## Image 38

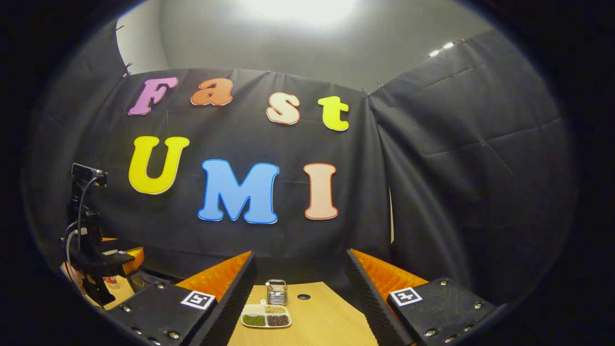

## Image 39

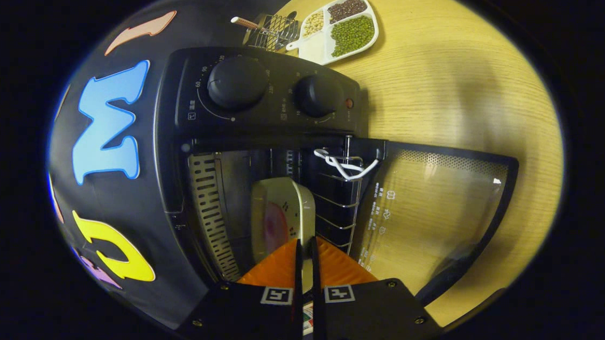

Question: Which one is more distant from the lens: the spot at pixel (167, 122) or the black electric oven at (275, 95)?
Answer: the black electric oven at (275, 95)

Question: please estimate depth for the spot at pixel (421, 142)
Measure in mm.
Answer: about 132 mm

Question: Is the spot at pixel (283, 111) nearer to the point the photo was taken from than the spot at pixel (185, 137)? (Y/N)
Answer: N

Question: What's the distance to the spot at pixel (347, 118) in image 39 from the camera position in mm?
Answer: about 152 mm

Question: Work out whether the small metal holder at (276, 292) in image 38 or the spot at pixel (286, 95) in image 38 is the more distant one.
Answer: the spot at pixel (286, 95) in image 38

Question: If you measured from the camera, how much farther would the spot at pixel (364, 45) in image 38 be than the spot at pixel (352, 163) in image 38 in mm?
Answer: about 630 mm

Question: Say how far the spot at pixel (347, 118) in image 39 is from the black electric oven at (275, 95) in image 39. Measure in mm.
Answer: about 75 mm

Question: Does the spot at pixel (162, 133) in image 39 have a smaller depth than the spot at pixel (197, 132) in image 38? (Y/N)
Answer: Y

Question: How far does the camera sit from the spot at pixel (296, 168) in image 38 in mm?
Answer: about 862 mm

